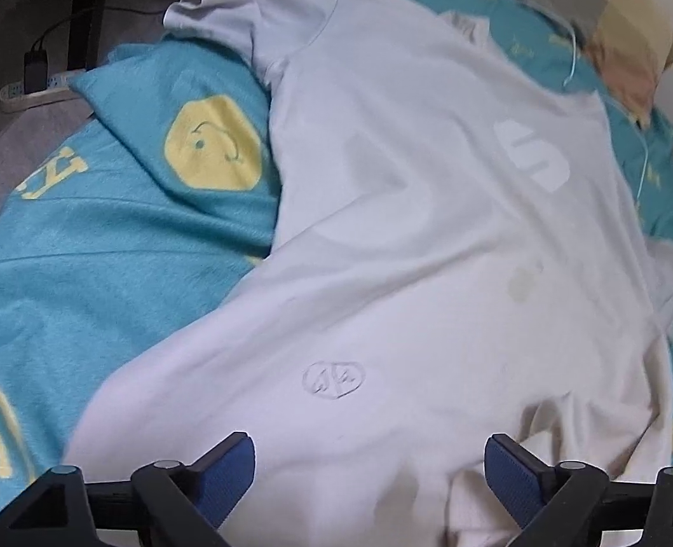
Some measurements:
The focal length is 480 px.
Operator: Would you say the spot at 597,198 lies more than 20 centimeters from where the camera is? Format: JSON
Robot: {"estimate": true}
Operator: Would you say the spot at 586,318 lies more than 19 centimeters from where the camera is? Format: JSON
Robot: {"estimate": true}
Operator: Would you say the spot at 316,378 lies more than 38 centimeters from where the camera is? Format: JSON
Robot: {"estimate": false}
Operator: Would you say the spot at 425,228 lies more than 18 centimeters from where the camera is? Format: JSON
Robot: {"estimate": true}
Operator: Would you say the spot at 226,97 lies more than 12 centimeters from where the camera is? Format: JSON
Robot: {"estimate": true}
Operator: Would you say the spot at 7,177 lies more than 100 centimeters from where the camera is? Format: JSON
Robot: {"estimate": false}
